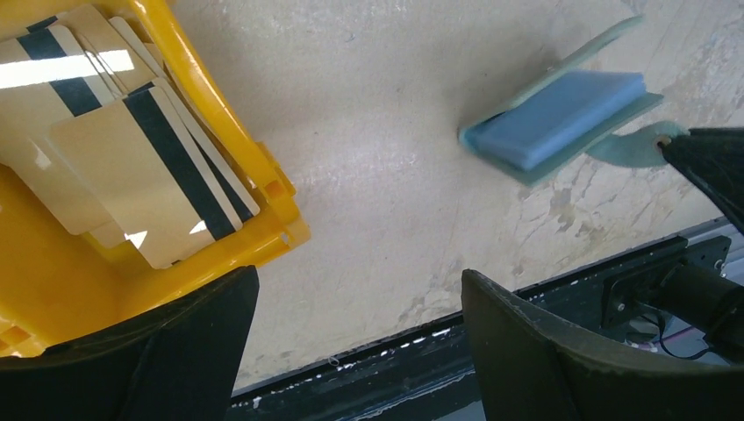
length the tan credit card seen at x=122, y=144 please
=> 3.4 inches
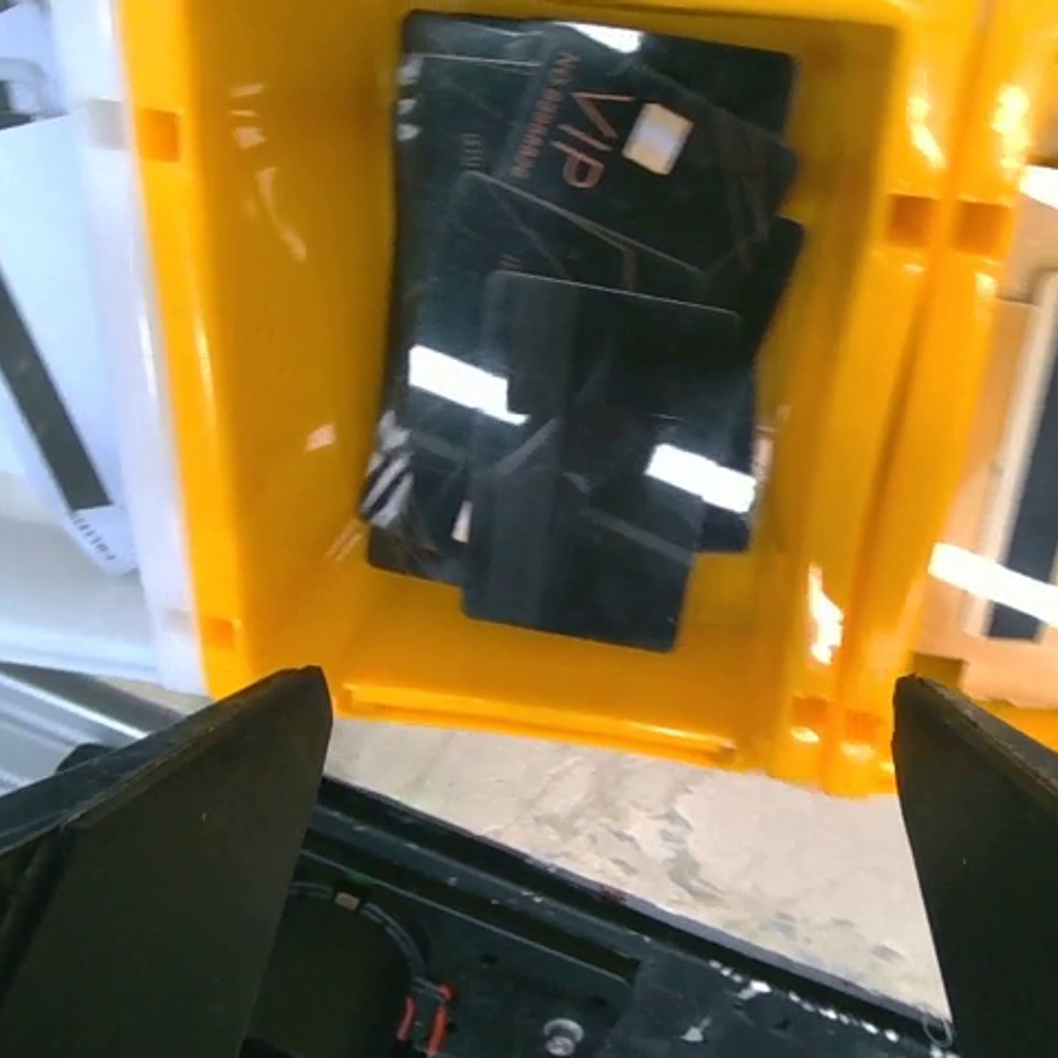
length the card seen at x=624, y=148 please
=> 2.1 inches
